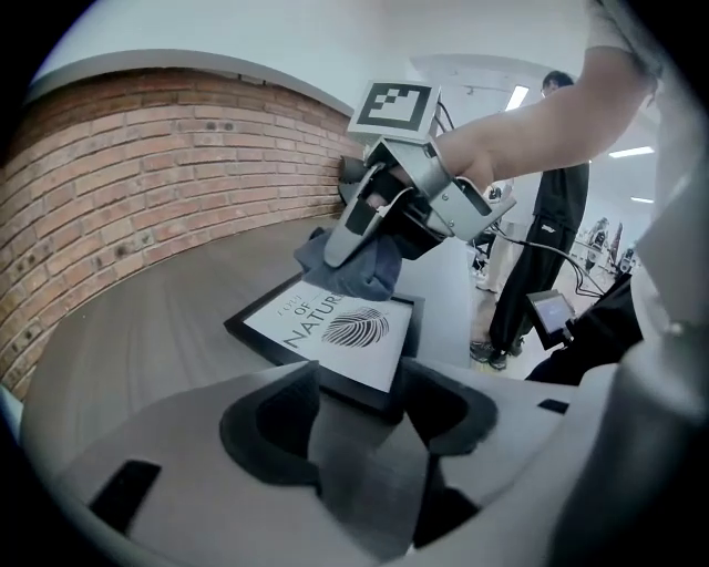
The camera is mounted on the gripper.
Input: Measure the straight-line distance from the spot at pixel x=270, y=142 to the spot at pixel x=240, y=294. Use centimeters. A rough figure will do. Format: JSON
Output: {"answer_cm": 76}
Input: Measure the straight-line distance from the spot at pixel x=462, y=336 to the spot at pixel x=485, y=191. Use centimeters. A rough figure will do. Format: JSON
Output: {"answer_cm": 16}
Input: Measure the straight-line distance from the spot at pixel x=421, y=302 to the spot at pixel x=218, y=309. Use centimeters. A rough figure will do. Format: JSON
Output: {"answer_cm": 29}
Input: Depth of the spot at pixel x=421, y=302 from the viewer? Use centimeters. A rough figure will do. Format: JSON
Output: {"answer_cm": 22}
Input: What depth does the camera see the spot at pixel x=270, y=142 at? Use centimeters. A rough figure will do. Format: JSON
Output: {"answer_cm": 58}
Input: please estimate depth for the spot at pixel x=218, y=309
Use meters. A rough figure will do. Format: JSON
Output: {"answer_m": 0.20}
